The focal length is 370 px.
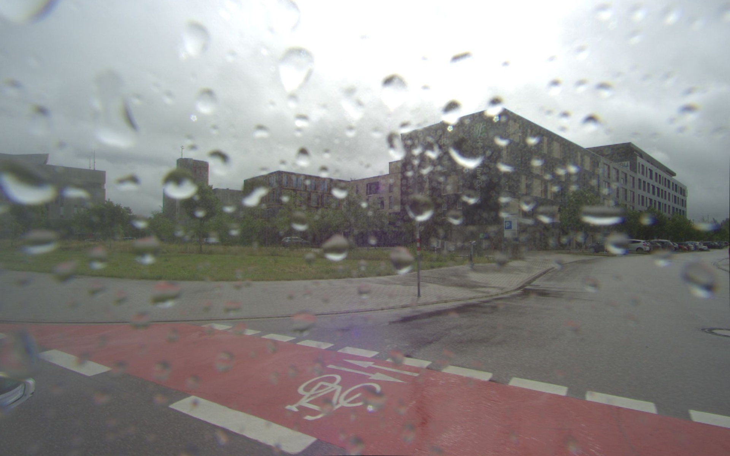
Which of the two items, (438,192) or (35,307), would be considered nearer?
(35,307)

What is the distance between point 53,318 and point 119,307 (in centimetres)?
104

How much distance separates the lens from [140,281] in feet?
37.1

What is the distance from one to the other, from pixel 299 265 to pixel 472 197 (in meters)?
32.3

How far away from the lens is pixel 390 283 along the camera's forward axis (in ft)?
39.1

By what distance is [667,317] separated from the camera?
275 inches

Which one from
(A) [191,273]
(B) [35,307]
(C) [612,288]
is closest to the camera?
(B) [35,307]

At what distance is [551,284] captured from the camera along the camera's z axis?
13.1 m

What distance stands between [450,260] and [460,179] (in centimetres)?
2868

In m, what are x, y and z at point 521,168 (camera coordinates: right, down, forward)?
(19.59, -7.97, 46.82)

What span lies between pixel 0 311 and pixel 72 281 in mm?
4311

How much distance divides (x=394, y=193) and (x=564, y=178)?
2782 cm

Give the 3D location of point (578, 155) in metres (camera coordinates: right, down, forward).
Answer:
(34.27, -12.20, 59.89)

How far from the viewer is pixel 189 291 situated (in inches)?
371

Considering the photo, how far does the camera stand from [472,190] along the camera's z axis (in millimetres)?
45828

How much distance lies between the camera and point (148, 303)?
813 cm

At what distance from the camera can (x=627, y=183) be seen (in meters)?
78.6

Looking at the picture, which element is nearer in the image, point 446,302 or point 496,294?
point 446,302

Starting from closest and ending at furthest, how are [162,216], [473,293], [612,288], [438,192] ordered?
[473,293], [612,288], [438,192], [162,216]

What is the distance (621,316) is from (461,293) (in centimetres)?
376

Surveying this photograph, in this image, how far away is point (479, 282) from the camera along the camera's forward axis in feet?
42.1

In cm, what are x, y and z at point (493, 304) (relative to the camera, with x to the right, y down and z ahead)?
(292, 152, 851)

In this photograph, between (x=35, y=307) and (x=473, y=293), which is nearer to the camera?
(x=35, y=307)
